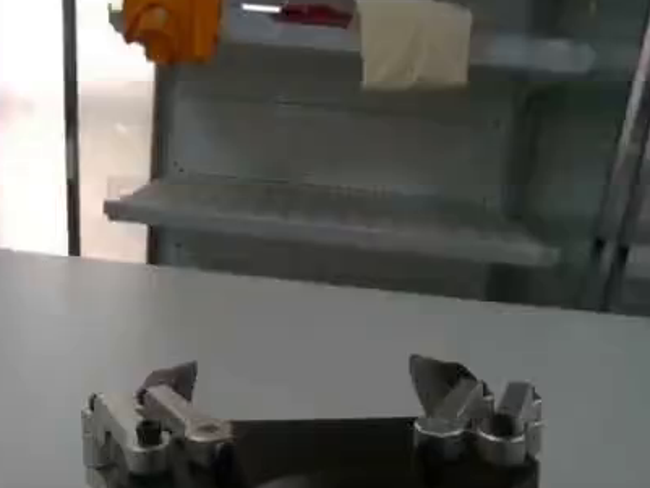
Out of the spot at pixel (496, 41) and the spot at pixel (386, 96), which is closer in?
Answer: The spot at pixel (496, 41) is closer to the camera.
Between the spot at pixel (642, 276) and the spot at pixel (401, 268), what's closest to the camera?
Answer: The closer one is the spot at pixel (642, 276).
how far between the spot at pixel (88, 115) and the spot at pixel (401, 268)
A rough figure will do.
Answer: roughly 1050 millimeters
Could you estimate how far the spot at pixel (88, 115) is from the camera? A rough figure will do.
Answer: 1616 millimeters or so.
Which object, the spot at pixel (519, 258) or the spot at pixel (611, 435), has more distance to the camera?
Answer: The spot at pixel (519, 258) is the more distant one.
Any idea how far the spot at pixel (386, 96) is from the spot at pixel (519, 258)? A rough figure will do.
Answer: 539 millimeters
